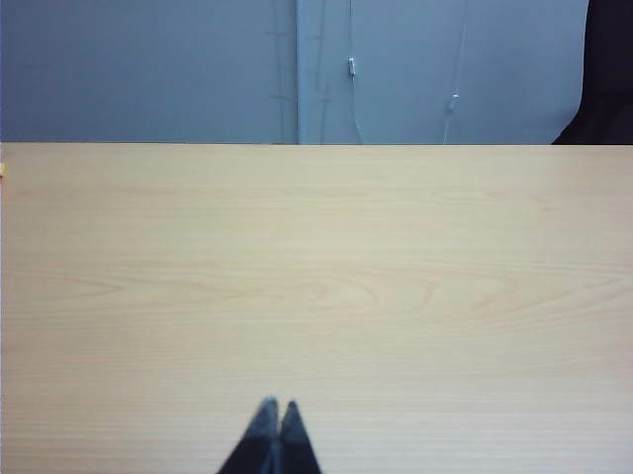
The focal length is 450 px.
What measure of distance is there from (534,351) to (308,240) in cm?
23.6

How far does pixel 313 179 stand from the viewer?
24.29 inches

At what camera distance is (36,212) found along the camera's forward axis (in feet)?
1.73

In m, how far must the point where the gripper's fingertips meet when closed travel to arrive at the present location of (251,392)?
0.22

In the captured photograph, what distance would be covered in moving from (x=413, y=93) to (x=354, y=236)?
1736 millimetres

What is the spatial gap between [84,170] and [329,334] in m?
0.49

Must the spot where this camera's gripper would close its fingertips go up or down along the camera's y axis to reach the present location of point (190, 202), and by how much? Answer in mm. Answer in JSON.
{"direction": "up", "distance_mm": 81}

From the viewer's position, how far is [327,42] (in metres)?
1.94

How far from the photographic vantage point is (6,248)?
1.504ft

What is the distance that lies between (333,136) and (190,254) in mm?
1798

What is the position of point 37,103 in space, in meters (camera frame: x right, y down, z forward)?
(-1.320, -0.621, 2.066)

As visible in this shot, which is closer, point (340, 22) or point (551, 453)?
point (551, 453)

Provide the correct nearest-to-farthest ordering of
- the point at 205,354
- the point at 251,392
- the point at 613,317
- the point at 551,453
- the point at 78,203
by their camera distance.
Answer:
the point at 551,453
the point at 251,392
the point at 205,354
the point at 613,317
the point at 78,203

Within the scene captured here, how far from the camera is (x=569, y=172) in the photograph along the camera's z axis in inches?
25.20

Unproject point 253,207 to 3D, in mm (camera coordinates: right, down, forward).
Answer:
(-86, -37, 539)

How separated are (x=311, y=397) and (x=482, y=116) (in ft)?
6.71

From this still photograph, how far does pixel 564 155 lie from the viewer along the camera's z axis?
704 millimetres

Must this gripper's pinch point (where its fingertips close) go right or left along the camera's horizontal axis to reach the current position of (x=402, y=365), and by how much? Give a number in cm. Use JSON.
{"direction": "right", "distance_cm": 6.4}

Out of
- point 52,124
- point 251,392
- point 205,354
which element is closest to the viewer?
point 251,392

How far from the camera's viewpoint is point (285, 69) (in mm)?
2003

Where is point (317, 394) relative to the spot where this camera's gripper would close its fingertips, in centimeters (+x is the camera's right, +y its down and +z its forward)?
(0.5, 6.5, 20.0)

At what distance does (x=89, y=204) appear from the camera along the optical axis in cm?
54.5

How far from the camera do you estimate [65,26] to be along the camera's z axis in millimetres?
1890

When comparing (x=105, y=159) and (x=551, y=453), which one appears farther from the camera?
(x=105, y=159)

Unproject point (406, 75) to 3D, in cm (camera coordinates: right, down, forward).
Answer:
(36.1, -72.5, 200.3)

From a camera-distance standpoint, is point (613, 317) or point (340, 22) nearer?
point (613, 317)

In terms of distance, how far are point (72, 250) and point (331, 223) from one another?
26.8 centimetres
